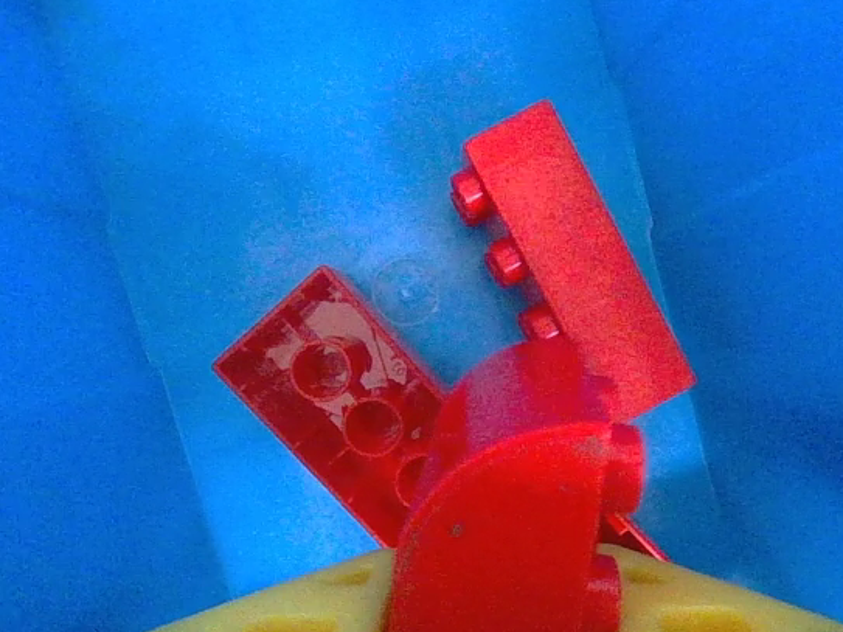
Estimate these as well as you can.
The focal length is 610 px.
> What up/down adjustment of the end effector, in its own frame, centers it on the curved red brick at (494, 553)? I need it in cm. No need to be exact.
up: 3
